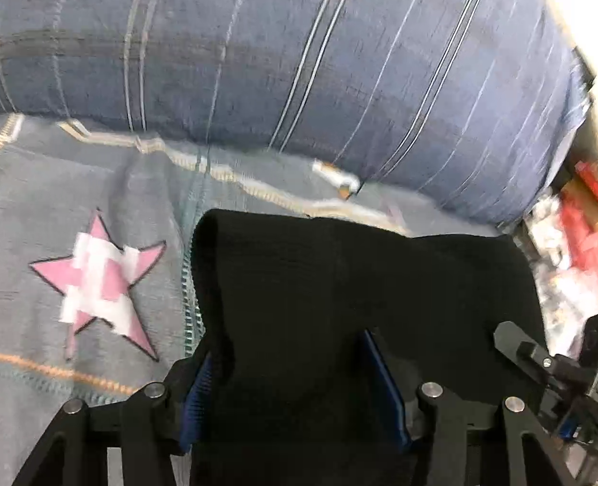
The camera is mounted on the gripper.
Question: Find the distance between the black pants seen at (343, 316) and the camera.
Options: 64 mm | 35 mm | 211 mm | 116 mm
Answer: 116 mm

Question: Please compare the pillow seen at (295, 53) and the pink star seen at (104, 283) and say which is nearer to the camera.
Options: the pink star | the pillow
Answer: the pink star

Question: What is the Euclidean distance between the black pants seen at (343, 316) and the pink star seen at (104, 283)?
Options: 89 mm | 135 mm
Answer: 135 mm

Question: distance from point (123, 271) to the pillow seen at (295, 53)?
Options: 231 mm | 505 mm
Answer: 231 mm

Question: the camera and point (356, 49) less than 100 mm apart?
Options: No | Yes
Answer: No

